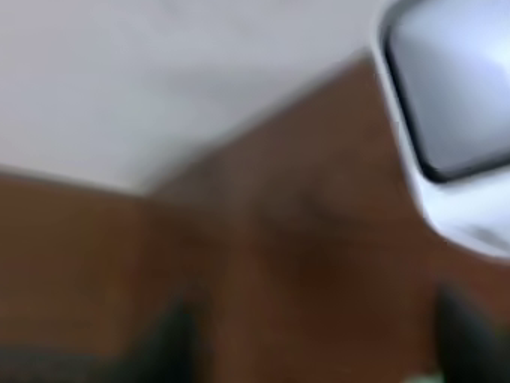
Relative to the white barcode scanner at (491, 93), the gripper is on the left.
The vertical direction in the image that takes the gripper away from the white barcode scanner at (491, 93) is down.
